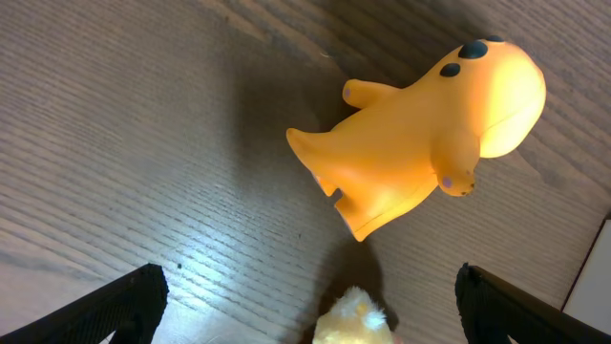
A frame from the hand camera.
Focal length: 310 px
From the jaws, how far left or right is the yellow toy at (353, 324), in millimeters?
26mm right.
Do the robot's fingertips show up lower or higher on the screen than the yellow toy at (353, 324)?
Higher.
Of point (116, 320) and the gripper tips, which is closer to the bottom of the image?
Point (116, 320).
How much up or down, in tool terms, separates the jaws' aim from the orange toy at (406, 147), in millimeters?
16mm up.
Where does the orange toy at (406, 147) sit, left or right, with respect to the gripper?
Right.
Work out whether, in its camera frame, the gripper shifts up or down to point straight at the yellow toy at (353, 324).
Down.
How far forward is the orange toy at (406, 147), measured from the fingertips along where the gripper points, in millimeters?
71mm.
